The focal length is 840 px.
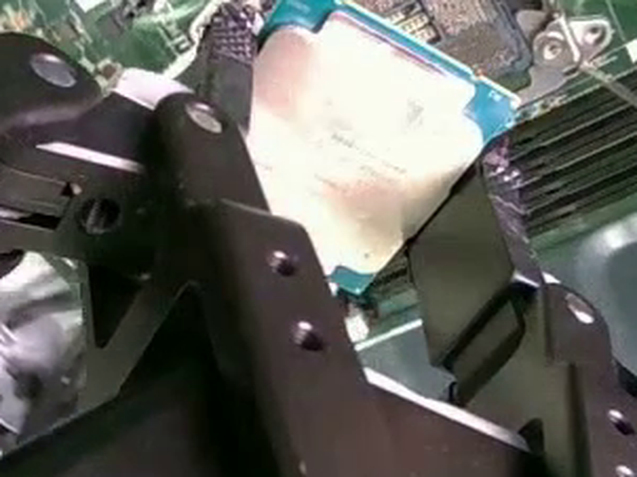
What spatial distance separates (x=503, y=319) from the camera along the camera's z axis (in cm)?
12.7

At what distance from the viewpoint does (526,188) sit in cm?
26.2

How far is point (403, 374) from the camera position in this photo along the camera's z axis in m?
0.275

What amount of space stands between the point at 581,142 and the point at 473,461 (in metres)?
0.182

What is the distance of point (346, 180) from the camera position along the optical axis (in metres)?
0.150

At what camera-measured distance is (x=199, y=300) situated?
8.5 centimetres

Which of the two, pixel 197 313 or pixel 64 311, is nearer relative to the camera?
pixel 197 313

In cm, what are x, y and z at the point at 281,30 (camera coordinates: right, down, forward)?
(-0.6, -3.4, 13.3)

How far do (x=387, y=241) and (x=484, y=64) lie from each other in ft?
0.324

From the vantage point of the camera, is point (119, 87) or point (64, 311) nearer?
point (119, 87)

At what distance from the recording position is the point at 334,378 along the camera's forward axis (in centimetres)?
7.5

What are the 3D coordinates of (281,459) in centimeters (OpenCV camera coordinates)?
(-0.3, 1.7, 6.5)

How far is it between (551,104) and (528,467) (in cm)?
17.4

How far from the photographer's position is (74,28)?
236 millimetres

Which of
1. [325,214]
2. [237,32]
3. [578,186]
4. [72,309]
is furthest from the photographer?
[72,309]

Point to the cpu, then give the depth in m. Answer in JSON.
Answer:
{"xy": [378, 125], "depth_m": 0.144}

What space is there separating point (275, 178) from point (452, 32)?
4.12 inches

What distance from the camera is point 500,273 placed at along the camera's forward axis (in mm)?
130
